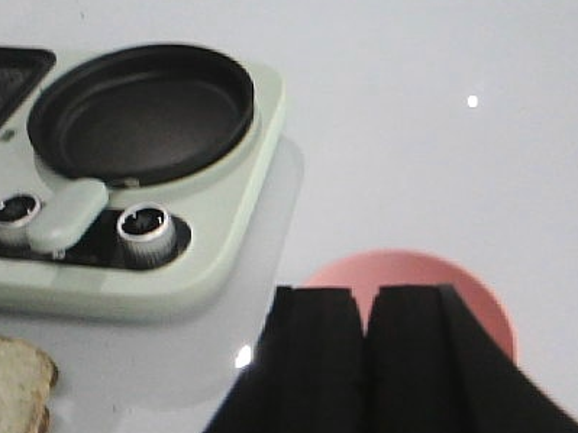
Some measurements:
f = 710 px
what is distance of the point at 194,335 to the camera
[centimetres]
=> Around 49.2 cm.
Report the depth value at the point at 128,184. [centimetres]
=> Around 50.3 cm.
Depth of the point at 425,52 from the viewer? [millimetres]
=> 708 mm or so.
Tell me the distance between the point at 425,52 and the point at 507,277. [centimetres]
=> 29.5 cm
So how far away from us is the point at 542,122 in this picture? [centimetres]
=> Depth: 61.6 cm.
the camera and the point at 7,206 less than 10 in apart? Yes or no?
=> no
